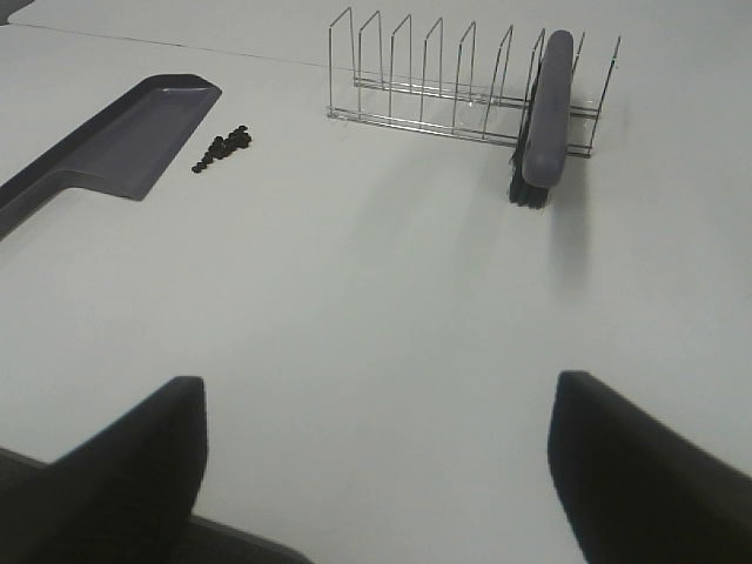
Operator: How far into the scene is the brush seen at (x=546, y=118), counting from the camera, in inches? Format: JSON
Robot: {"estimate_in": 17.0}
Operator: Tell me the sideways distance I'd have to cover to line up with the brush seen at (x=546, y=118). Use inches. Format: JSON Positive means right.
Robot: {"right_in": 5.2}
Operator: how about the brush seen at (x=546, y=118), up or down from the gripper's centerline in the gripper cam? Format: JSON
Robot: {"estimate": "up"}
